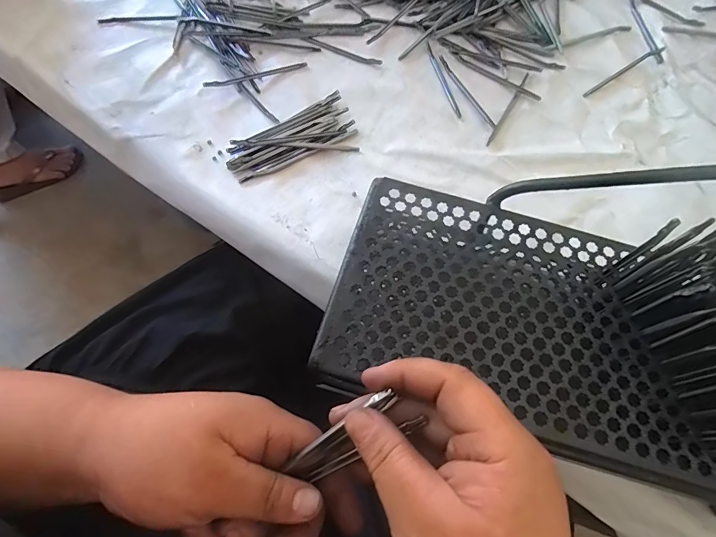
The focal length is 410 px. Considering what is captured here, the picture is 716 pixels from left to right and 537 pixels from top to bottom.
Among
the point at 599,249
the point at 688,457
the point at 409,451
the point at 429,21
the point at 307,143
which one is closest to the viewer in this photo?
the point at 409,451

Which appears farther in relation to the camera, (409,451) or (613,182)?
(613,182)

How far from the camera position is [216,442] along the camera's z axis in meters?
0.19

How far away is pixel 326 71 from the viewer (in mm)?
480

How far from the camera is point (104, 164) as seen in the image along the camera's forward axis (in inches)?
39.82

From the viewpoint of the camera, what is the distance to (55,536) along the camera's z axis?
21.1cm

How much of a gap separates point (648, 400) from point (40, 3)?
0.78 metres

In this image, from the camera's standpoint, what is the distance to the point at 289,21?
0.51 m

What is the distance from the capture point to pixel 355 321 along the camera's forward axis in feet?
0.84

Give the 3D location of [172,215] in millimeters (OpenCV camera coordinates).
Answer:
(-439, -124, 966)

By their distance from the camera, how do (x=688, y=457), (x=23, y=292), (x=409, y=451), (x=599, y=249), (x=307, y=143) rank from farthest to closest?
(x=23, y=292) > (x=307, y=143) > (x=599, y=249) > (x=688, y=457) > (x=409, y=451)

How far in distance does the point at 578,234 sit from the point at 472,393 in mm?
181

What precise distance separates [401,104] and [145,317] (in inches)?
14.40

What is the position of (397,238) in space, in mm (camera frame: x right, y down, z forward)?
(28, -21, 281)

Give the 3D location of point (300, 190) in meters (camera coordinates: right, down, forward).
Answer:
(-0.059, -0.080, 0.416)

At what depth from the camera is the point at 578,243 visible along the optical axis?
285 millimetres

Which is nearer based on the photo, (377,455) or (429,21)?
(377,455)

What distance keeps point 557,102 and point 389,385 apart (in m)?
0.41

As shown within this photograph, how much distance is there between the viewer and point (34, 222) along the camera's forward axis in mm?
988

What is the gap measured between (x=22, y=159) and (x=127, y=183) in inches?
9.49

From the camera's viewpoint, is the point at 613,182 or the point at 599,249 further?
the point at 599,249

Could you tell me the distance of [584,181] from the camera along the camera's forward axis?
25.6 cm

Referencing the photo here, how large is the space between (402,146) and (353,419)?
0.32 meters
